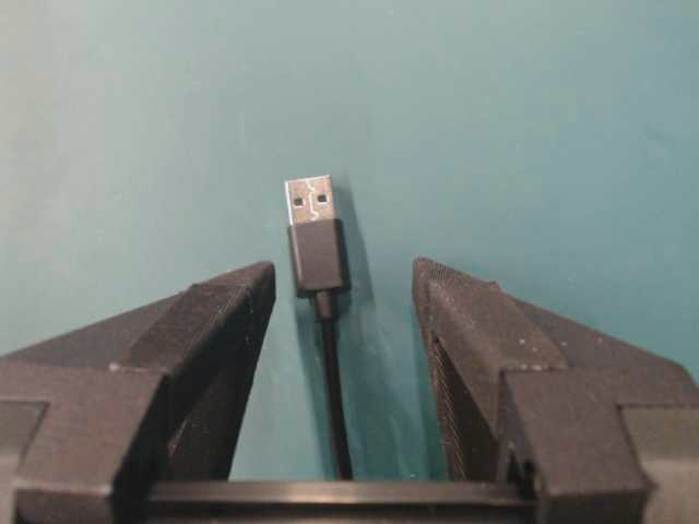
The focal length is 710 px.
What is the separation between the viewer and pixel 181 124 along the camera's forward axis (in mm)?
189

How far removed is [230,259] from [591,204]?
3.47 inches

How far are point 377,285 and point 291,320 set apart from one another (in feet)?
0.07

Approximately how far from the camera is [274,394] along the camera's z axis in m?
0.17

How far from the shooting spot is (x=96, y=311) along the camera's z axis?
0.17 metres

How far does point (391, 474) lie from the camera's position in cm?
15.8

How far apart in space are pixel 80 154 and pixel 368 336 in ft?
0.30

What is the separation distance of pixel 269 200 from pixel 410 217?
3.6cm

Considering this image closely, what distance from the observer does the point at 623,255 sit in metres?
0.16

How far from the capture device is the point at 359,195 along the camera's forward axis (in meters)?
0.18

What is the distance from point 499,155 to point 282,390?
0.08 metres

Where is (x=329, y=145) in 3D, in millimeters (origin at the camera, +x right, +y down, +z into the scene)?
(-4, -32, 182)

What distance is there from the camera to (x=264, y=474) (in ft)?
0.53

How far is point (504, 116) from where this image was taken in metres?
0.18

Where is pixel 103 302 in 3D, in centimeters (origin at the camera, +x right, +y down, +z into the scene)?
(-6.0, 0.8, 17.5)

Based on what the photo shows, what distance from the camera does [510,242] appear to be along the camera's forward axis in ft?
0.55

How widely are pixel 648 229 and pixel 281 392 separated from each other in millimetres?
94

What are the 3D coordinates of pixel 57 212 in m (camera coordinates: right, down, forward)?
(-0.075, -0.016, 0.185)
